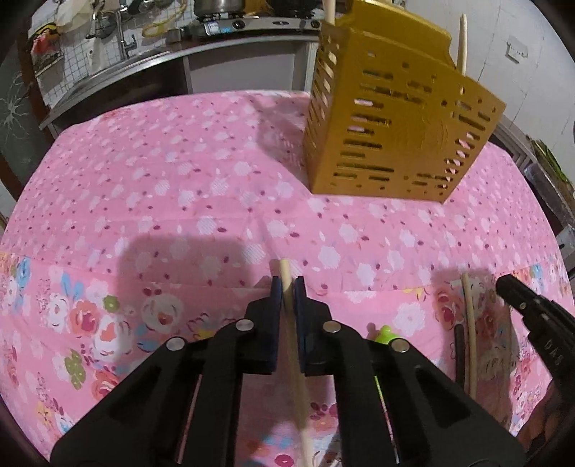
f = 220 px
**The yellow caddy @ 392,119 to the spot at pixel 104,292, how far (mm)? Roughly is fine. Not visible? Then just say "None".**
233 mm

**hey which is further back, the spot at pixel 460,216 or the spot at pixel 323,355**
the spot at pixel 460,216

